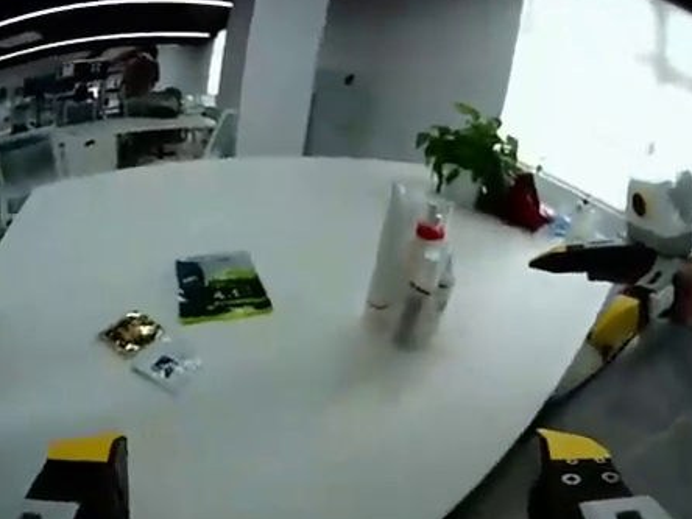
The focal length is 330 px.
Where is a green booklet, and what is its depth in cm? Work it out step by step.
Pixel: (222, 289)
Opposite edges: (178, 291), (261, 282)
Apparent size = sqrt((261 - 178)**2 + (291 - 282)**2) = 83 px
Actual size ~ 11.6 cm
Distance from the camera = focal length * actual size / apparent size = 330 * 11.6 / 83 = 46.1 cm
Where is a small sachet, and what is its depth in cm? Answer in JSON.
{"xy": [167, 368], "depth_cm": 30.4}
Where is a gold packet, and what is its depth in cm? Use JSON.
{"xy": [131, 331], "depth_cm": 33.2}
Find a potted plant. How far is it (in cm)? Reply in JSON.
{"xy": [473, 153], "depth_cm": 93.9}
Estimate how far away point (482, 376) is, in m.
0.37
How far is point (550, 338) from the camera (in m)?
0.46
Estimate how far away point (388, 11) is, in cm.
248.1
